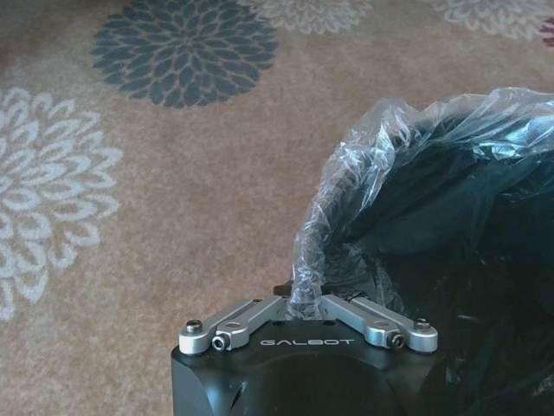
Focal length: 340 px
- Distance of pixel column 486, row 16 from camera < 50 centimeters? True or false?
- false
- Distance of pixel column 45, row 108 from camera < 50 centimeters? True or false?
- false
- Distance of pixel column 283, row 235 from camera < 110 centimeters? True or false?
- true
- Distance of pixel column 279, row 138 from camera < 100 centimeters? True or false?
- true
- Distance of pixel column 370, row 193 from camera < 34 centimeters? True or false?
- true
- Distance of pixel column 499, row 39 from camera < 50 centimeters? True or false?
- false
- Less than 13 centimeters from the camera: is that where pixel column 444, row 172 is? True or false?
- false
